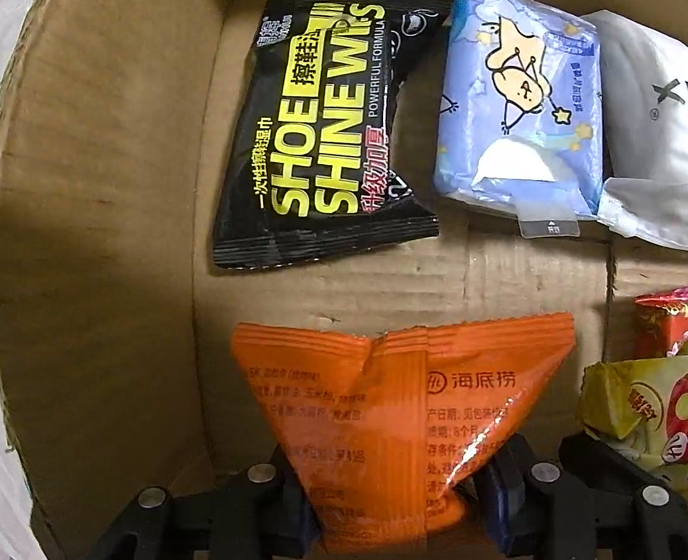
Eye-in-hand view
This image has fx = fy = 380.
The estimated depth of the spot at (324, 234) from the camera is 13.5 cm.
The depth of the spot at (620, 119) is 12.1 cm.
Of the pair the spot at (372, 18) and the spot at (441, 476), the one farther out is the spot at (372, 18).
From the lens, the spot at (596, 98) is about 12.0 cm away.
